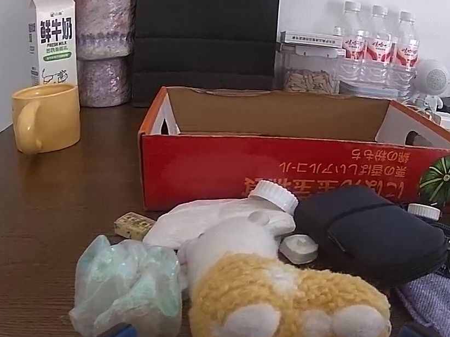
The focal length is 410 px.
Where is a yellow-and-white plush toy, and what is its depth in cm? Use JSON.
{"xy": [264, 315], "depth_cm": 17.9}
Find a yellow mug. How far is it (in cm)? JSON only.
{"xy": [45, 110], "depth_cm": 44.9}
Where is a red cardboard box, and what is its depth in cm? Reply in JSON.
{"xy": [206, 145], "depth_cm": 33.1}
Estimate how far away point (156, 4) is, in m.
0.629
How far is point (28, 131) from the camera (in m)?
0.415
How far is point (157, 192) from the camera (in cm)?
34.7
